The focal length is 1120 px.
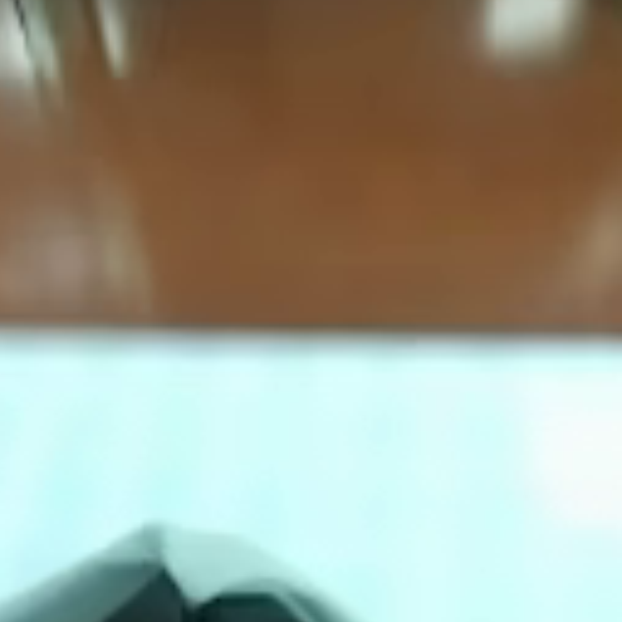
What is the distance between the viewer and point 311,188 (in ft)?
3.50

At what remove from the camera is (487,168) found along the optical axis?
3.515 ft

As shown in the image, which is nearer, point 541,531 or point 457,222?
point 541,531

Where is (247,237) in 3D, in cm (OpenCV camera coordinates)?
(-5.8, -6.7, 102.4)

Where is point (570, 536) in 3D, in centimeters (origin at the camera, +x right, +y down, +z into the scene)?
(17.6, 15.4, 78.3)

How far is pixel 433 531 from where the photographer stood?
79.3 centimetres

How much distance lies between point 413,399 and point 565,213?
25.0 centimetres

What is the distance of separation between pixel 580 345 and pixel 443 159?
262 mm

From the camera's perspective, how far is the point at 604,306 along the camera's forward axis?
0.94 meters

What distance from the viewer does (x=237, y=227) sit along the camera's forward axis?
3.400ft

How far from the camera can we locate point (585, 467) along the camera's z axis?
82.4cm

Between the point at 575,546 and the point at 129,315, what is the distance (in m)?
0.41

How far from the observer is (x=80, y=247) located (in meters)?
1.03

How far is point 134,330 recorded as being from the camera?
95.9cm

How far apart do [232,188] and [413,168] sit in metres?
0.17

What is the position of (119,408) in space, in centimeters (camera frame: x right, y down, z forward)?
(-15.3, 7.8, 88.7)

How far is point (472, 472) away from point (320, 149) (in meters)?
0.41

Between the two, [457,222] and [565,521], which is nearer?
[565,521]

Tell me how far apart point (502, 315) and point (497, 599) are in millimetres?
265

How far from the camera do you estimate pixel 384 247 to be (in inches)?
39.44
